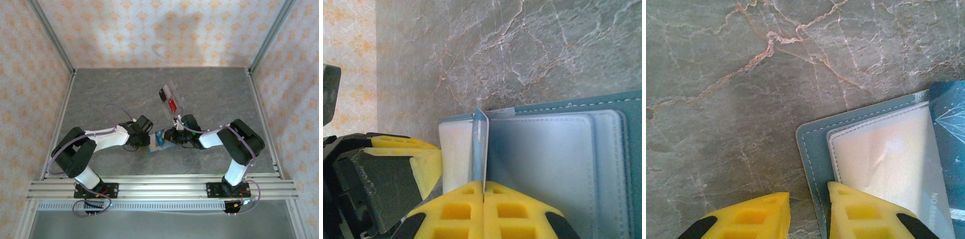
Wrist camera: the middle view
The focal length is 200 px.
As far as I can tell, the blue credit card at (479, 144) is 11.9 centimetres from the camera.
In the depth comparison of point (611, 89) and point (464, 78), the closer one is point (611, 89).
Point (510, 97) is at a depth of 10.7 centimetres.
Of point (495, 120) and point (397, 116), the shallower in depth is point (495, 120).
Of point (463, 165) and point (622, 27), the one in front from the camera's view is point (622, 27).
The actual distance between point (611, 89) and the blue credit card at (479, 144) is close to 7.5 centimetres.
Going straight from point (463, 165) to point (397, 116) covers 24.7 centimetres.
